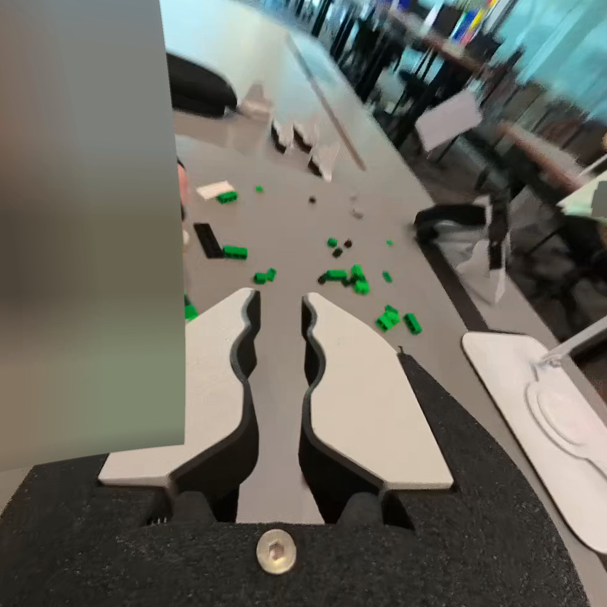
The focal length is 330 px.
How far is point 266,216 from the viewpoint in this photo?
407mm

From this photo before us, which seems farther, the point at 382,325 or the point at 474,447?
the point at 382,325

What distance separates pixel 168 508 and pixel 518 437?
378 millimetres

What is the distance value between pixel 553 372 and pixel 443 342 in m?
0.167

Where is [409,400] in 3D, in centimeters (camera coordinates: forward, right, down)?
(8.0, 2.5, 2.3)

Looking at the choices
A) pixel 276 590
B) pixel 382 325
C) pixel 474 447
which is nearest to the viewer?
pixel 276 590

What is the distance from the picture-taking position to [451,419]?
7.6 cm

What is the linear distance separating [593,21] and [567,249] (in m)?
3.318

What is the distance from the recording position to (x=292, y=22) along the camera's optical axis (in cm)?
487.8

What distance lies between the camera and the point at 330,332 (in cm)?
10.2

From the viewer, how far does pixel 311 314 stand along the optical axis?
0.111m

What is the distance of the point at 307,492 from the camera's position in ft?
0.720

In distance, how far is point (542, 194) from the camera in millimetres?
1727

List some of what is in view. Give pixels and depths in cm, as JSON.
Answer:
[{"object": "black lego plate", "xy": [207, 240], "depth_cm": 32.9}, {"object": "table", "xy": [313, 223], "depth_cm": 44.2}, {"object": "white flat base plate", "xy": [563, 439], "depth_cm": 36.1}]

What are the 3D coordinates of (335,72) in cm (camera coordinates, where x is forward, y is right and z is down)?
(122.6, 10.3, -80.2)

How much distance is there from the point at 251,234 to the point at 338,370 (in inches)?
12.04

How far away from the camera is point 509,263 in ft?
8.951
